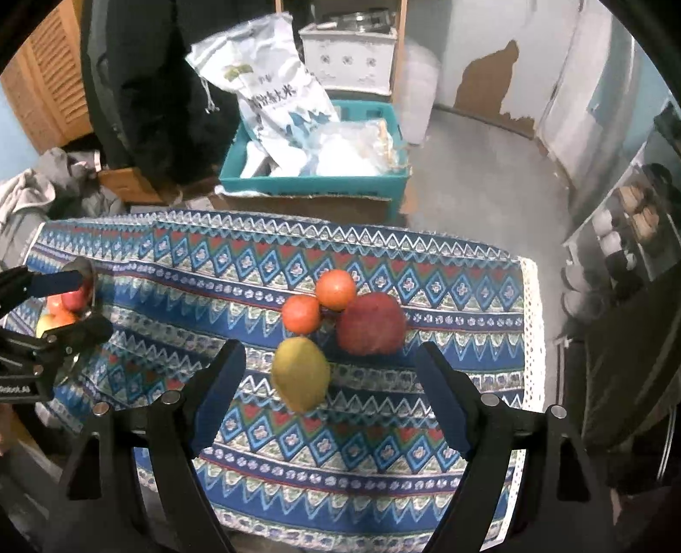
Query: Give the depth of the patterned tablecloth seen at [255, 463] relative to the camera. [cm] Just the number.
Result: 23.0
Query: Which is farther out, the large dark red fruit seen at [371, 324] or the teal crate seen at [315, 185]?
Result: teal crate
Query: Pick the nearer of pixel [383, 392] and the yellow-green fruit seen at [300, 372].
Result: yellow-green fruit seen at [300, 372]
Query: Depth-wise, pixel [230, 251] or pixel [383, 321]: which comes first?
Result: pixel [383, 321]
